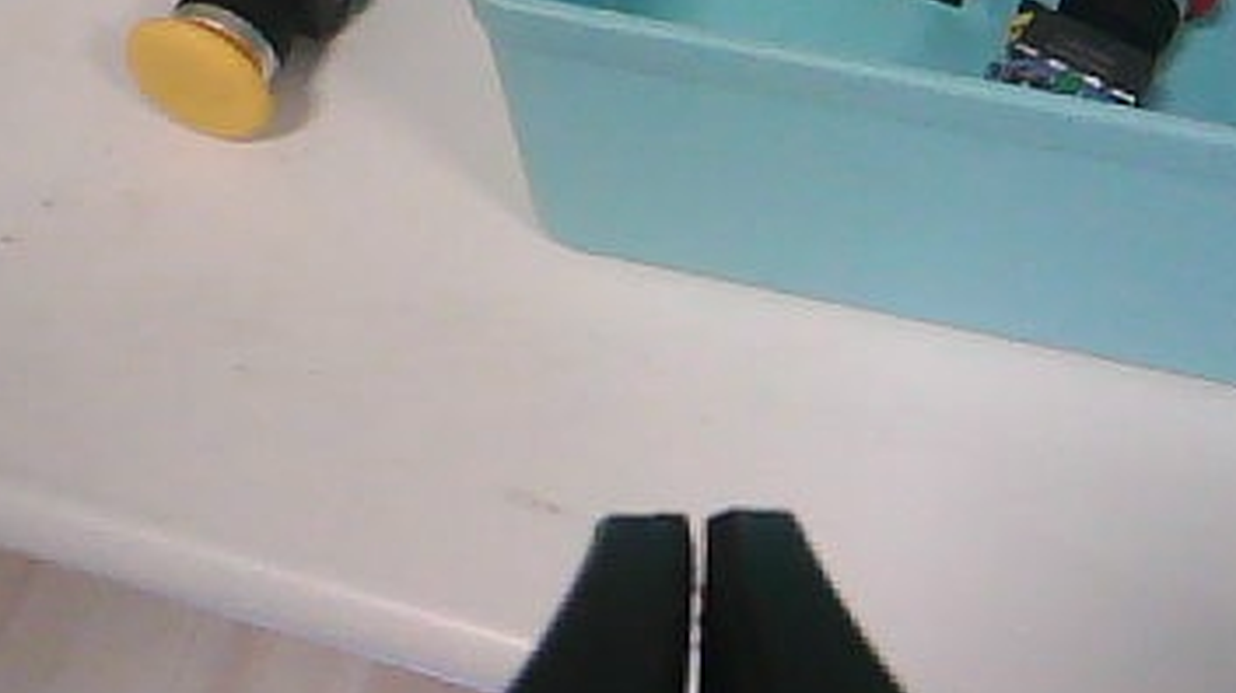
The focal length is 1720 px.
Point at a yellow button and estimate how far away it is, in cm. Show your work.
Location: (190, 68)
Endpoints: (127, 38), (271, 110)
Apparent size = √((271 − 127)² + (110 − 38)²) = 161 px
True size ≈ 3.8 cm
Depth = focal length × true size / apparent size = 1720 × 3.8 / 161 = 40.6 cm
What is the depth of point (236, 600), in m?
0.38
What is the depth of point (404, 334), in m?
0.41
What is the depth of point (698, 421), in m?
0.40
